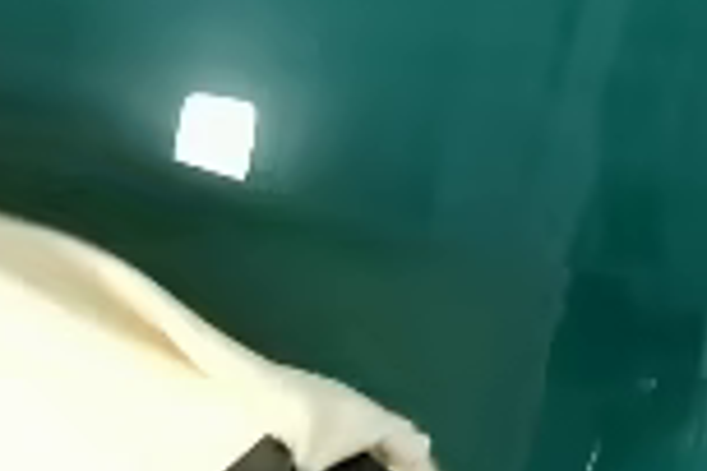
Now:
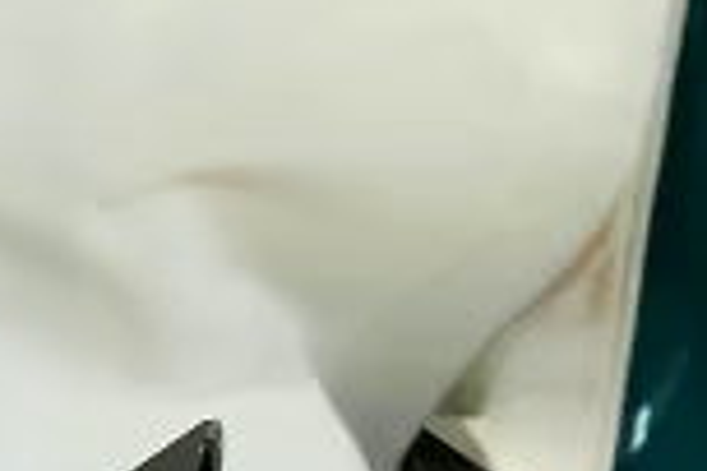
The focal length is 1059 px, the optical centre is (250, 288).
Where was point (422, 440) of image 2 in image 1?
on the gripper
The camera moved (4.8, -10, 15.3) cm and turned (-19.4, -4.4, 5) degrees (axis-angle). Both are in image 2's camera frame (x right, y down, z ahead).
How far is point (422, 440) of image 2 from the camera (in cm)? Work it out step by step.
Match in image 1: it moves with the camera, so can't triangulate
Depth by eye ≈ 15.3 cm
